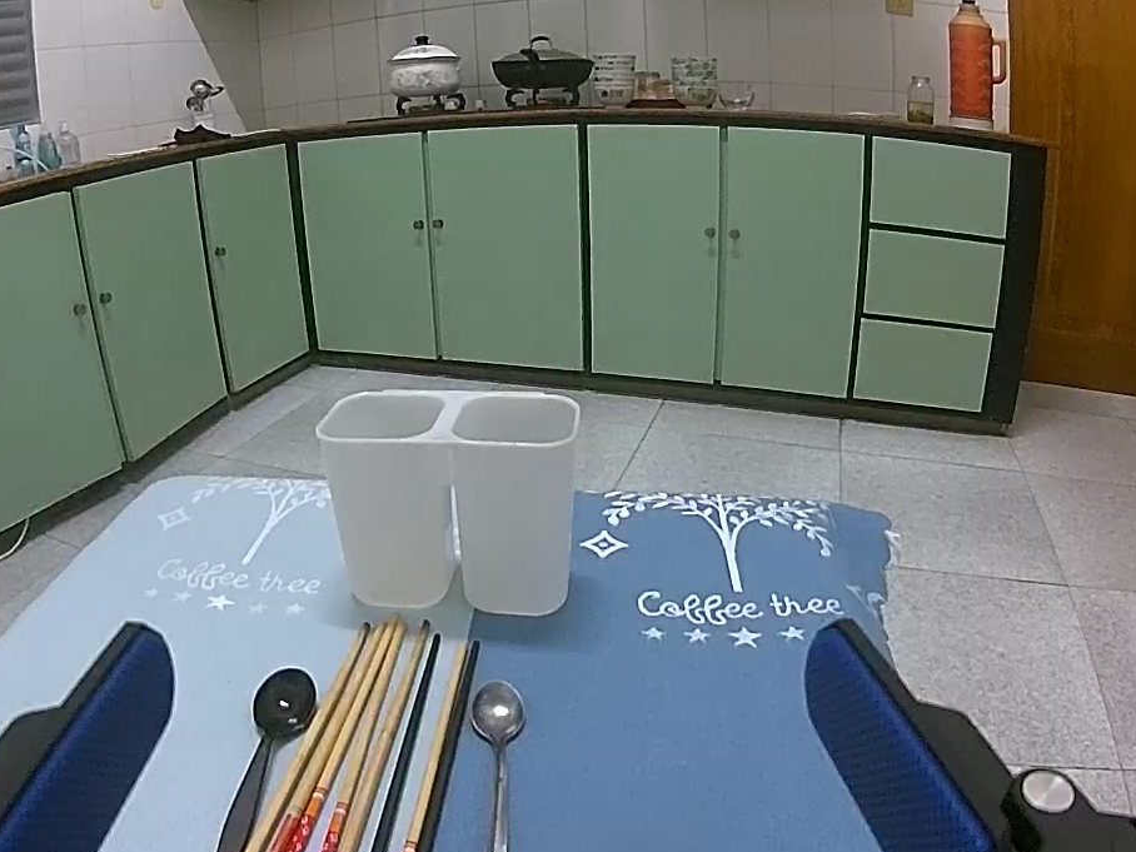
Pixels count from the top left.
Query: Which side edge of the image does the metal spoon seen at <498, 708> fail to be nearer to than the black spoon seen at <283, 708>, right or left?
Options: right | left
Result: left
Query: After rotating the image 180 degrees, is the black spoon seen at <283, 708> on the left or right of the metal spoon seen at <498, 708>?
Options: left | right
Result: right
